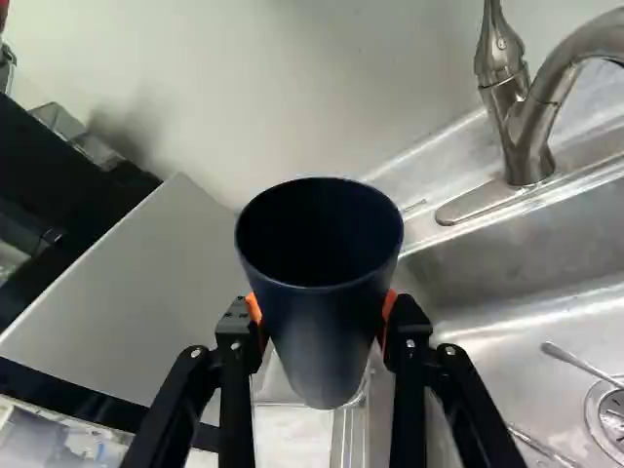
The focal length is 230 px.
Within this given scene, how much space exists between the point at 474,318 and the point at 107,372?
0.559m

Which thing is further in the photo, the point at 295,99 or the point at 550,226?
the point at 295,99

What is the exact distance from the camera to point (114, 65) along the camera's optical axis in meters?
0.394

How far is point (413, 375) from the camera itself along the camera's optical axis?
106 millimetres

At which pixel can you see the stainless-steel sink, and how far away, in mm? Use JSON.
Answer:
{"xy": [497, 248], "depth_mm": 352}

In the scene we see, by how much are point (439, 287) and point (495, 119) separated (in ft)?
0.889

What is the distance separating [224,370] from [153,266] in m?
0.313

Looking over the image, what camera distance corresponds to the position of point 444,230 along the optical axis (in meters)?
0.372

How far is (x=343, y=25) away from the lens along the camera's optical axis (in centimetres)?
32.3

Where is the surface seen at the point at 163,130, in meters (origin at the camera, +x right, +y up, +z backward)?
(-0.316, 0.225, -0.464)

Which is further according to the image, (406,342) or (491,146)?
(491,146)

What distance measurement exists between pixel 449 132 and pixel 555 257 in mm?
249

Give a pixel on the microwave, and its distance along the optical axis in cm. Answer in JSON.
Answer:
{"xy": [146, 284], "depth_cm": 33.1}

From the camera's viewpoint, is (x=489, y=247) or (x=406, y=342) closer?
(x=406, y=342)

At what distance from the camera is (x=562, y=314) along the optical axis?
1.205ft

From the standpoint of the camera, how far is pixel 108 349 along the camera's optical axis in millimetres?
274

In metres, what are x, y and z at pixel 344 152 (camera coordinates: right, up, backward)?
(0.045, 0.172, -0.448)

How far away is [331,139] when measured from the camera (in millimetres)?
435

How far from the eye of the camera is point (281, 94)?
393mm
